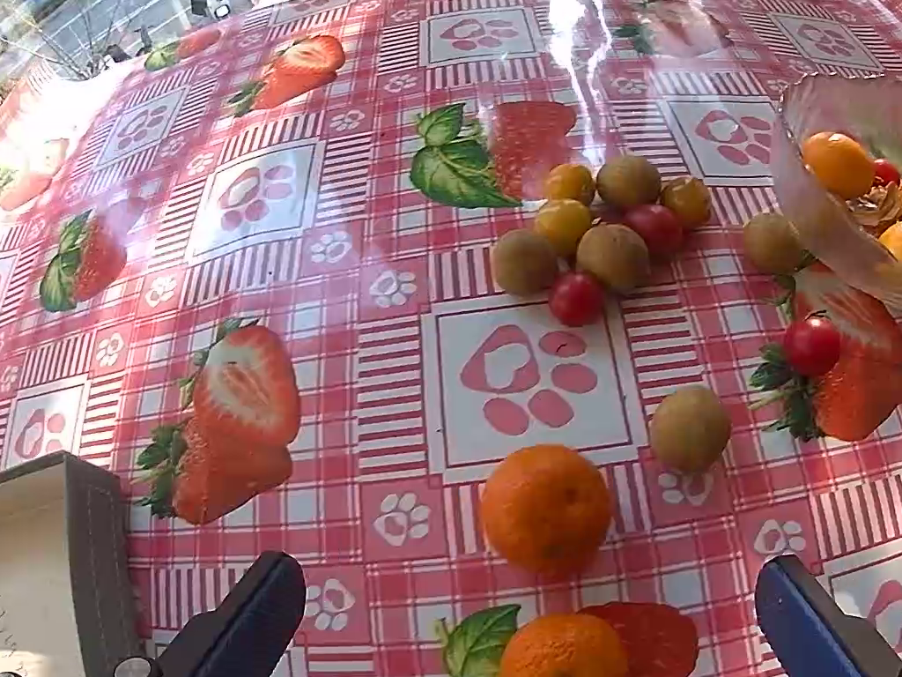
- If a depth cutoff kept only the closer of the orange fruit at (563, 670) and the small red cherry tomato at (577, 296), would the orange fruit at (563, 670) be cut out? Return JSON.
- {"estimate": "no"}
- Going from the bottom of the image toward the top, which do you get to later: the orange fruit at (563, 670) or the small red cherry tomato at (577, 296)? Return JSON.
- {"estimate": "the small red cherry tomato"}
